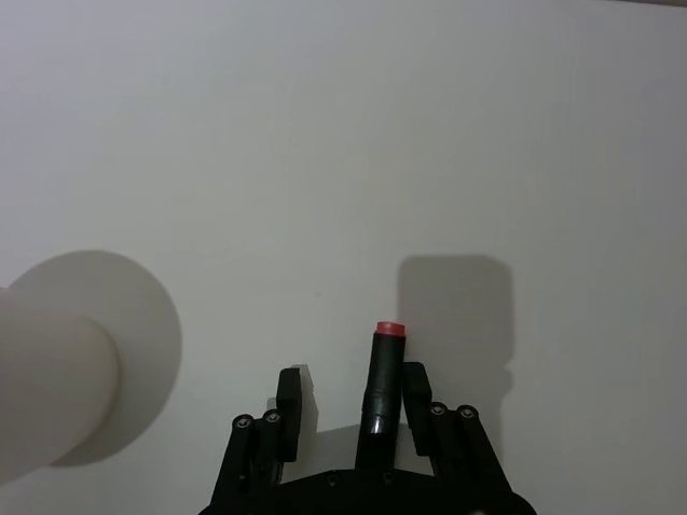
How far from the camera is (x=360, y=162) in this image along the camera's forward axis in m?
0.206

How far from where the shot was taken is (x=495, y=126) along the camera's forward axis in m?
0.207

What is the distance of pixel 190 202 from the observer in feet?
0.669

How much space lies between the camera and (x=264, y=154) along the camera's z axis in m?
0.208

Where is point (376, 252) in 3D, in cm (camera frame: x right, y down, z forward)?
(1.5, -0.2, 19.6)

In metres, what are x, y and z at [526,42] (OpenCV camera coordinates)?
(0.094, -0.110, 0.216)

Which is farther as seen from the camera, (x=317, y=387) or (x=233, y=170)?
(x=233, y=170)

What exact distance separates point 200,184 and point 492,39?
165mm

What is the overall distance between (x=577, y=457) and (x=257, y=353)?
143 millimetres

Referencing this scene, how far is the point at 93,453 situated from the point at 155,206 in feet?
0.371

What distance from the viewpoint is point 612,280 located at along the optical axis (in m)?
0.191

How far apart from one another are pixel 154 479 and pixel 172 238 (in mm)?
106

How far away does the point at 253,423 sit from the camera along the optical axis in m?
0.140

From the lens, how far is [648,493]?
6.83 inches

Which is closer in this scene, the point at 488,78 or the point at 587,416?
the point at 587,416

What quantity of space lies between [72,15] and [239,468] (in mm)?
249

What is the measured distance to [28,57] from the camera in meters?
0.223

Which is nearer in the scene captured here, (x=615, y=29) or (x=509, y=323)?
(x=509, y=323)

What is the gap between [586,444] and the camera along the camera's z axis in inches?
7.00

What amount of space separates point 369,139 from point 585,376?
14.5 centimetres

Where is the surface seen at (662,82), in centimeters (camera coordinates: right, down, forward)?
(15.8, -8.7, 20.9)
